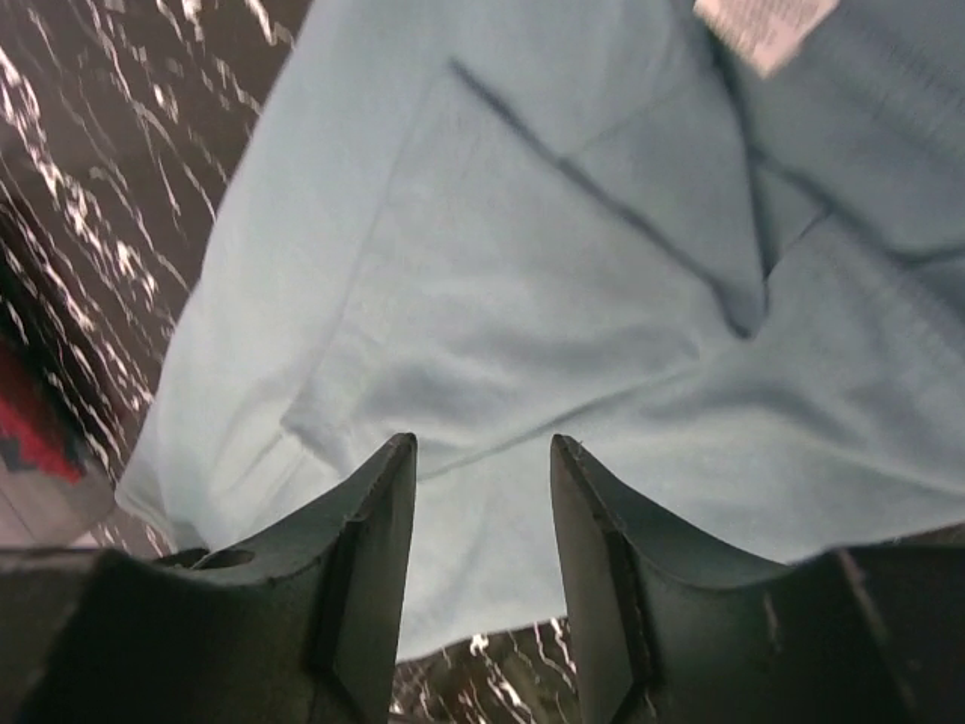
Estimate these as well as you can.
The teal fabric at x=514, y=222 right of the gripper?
Yep
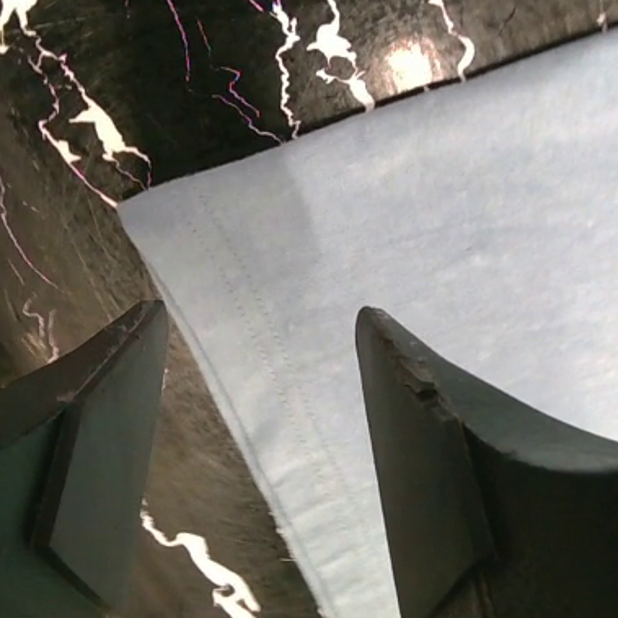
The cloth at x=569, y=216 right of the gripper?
Yep
